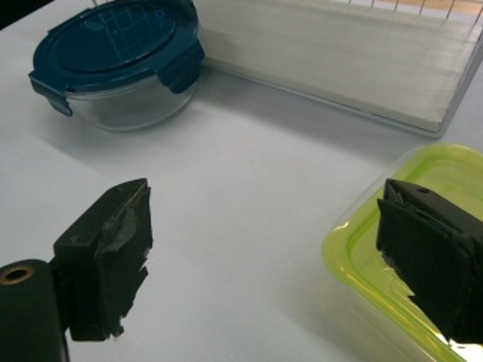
i need the depth for the lime-green lidded box at (468,188)
A) 31.6 cm
B) 20.2 cm
B) 20.2 cm
Please report the distance between the lens and point (91,106).
A) 92.3 cm
B) 42.5 cm
C) 62.6 cm
D) 28.8 cm
D) 28.8 cm
the camera and point (316,159) more than 20 cm apart?
A) No
B) Yes
B) Yes
I want the one farther from the camera, point (373,130) or point (132,322).
A) point (373,130)
B) point (132,322)
A) point (373,130)
